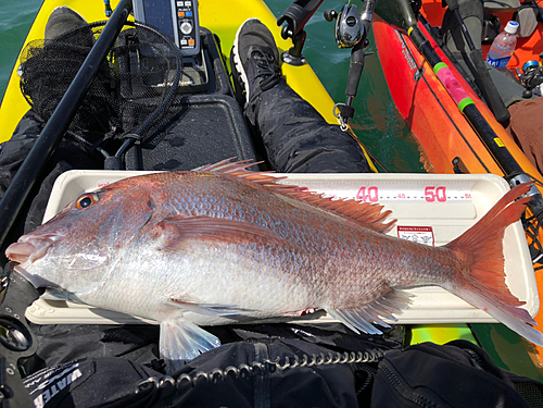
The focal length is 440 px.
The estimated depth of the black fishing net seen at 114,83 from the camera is 99.0 centimeters.
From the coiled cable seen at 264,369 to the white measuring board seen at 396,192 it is 37.7 centimeters.
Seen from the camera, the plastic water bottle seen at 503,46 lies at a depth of 146.2 centimeters.
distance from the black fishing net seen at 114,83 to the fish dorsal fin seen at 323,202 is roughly 61.4 centimeters
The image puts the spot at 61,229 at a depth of 54.8 centimeters.
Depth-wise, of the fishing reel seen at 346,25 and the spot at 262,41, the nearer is the fishing reel seen at 346,25.
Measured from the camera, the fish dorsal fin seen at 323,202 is 64.0 centimeters away.
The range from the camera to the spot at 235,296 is 55.1 centimeters.
